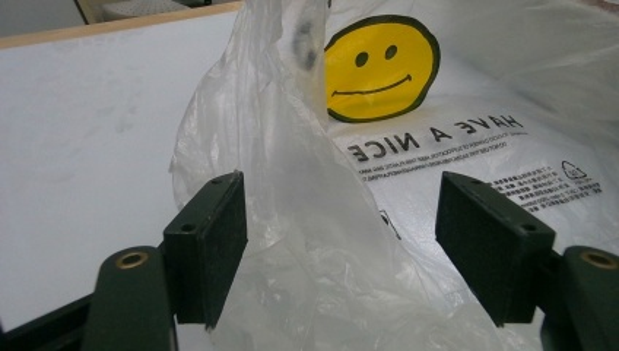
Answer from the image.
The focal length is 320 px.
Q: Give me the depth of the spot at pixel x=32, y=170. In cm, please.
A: 20.9 cm, roughly.
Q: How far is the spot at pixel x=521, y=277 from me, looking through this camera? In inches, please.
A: Somewhere near 2.7 in.
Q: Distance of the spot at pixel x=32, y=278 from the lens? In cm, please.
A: Depth: 16.0 cm.
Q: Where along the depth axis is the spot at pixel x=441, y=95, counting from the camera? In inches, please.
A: It's about 10.9 in away.
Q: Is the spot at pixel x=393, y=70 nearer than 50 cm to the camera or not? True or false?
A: True
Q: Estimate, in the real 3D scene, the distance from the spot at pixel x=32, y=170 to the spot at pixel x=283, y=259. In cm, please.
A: roughly 18.3 cm
